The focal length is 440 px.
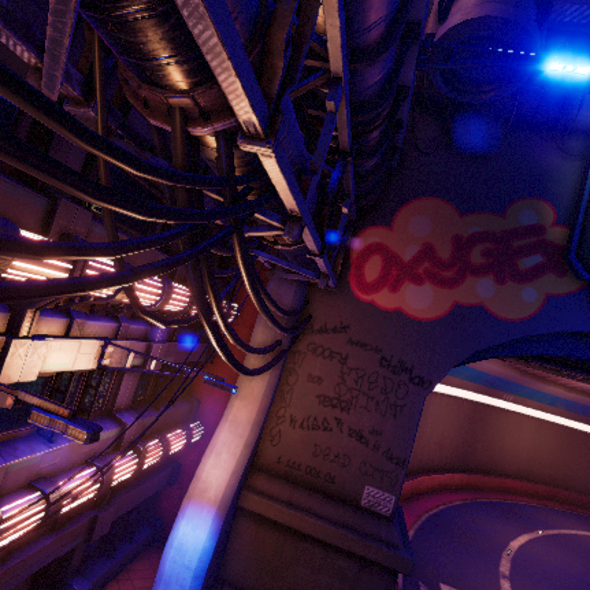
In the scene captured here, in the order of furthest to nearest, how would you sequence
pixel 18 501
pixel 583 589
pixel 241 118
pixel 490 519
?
pixel 490 519
pixel 583 589
pixel 18 501
pixel 241 118

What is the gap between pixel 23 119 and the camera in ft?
21.9

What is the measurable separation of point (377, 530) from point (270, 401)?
4.99m

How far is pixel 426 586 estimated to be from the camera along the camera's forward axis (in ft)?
67.2

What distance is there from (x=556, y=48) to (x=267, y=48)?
17.6 m

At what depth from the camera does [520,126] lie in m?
14.4

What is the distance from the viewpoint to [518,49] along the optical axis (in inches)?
423

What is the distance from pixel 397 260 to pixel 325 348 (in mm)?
3713

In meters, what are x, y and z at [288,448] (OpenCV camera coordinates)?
(-0.27, 4.93, 14.28)

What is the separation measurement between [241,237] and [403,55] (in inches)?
200

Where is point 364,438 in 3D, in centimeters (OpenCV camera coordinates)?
(213, 447, 1398)

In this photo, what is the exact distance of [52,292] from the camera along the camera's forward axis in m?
2.61

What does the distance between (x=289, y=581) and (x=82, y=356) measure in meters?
9.50

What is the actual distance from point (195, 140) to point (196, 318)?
416 centimetres

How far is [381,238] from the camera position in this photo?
1464 centimetres

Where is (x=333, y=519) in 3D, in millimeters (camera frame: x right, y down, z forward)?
(1105, 6731, 13462)

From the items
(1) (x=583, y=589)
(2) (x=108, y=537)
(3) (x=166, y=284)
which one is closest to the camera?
(3) (x=166, y=284)

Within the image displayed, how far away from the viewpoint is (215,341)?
6.68 meters

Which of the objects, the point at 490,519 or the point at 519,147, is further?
the point at 490,519

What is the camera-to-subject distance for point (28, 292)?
242 cm

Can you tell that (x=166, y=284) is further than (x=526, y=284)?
No

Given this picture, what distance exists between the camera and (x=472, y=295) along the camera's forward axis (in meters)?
14.0

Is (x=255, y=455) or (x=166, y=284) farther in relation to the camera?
(x=255, y=455)
